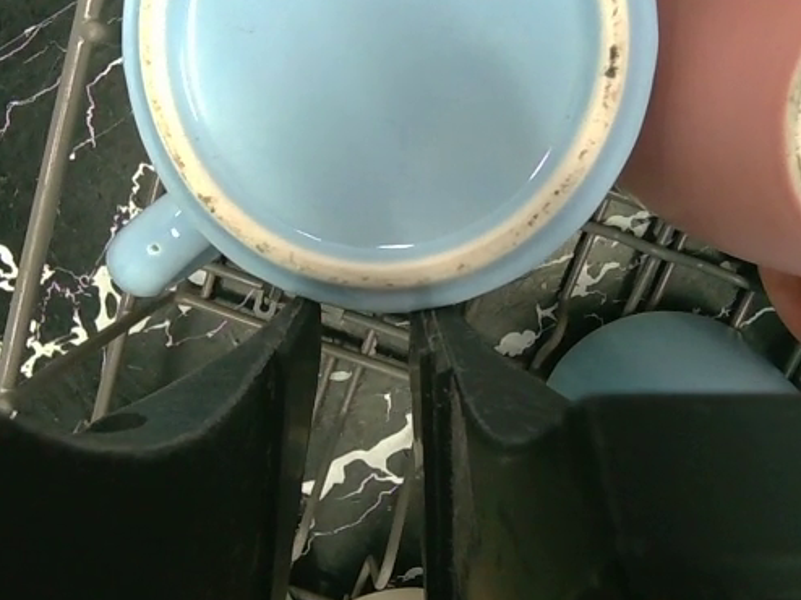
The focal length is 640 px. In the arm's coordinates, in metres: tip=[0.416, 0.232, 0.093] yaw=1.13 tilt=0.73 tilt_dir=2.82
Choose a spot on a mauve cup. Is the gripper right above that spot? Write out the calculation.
Mauve cup: at (775, 151)
Spot straight below the gripper: (365, 303)
Gap right in the picture ~ 0.072 m
Gap up in the picture ~ 0.037 m
Picture right, in the arm's axes = (cos(yaw), sin(yaw)) = (cos(1.13), sin(1.13)) = (0.427, 0.904)
Picture up, in the arm's axes = (-sin(yaw), cos(yaw)) = (-0.904, 0.427)
Move = gap right * picture right + gap up * picture up = 0.072 * (0.427, 0.904) + 0.037 * (-0.904, 0.427) = (-0.003, 0.081) m
New position = tip + move = (0.416, 0.232) + (-0.003, 0.081) = (0.413, 0.313) m
Distance to move = sqrt((-0.003)**2 + 0.081**2) = 0.081 m
Lined up (within 0.02 m)? 0.081 >= 0.02, so no
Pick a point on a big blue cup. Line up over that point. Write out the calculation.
Big blue cup: at (389, 38)
Spot straight below the gripper: (365, 303)
Gap right in the picture ~ 0.008 m
Gap up in the picture ~ 0.057 m
Picture right, in the arm's axes = (cos(yaw), sin(yaw)) = (cos(1.13), sin(1.13)) = (0.427, 0.904)
Picture up, in the arm's axes = (-sin(yaw), cos(yaw)) = (-0.904, 0.427)
Move = gap right * picture right + gap up * picture up = 0.008 * (0.427, 0.904) + 0.057 * (-0.904, 0.427) = (-0.048, 0.032) m
New position = tip + move = (0.416, 0.232) + (-0.048, 0.032) = (0.368, 0.264) m
Distance to move = sqrt((-0.048)**2 + 0.032**2) = 0.058 m
Lined up before moving (within 0.02 m)? 0.058 >= 0.02, so no
